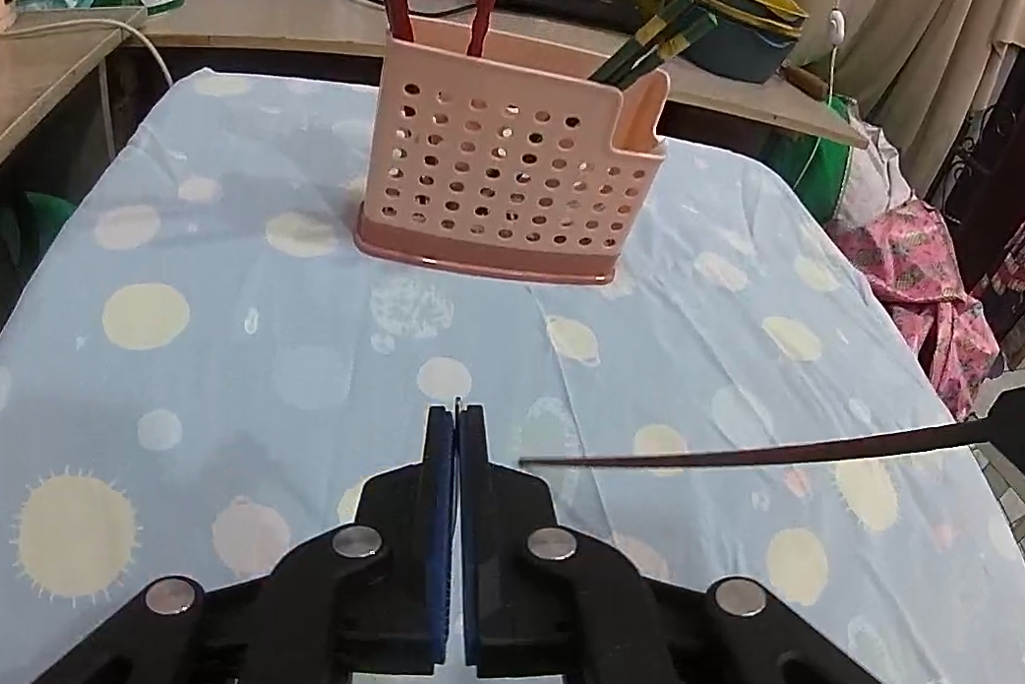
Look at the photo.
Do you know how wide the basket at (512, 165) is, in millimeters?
178 millimeters
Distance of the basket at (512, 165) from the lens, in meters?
0.358 meters
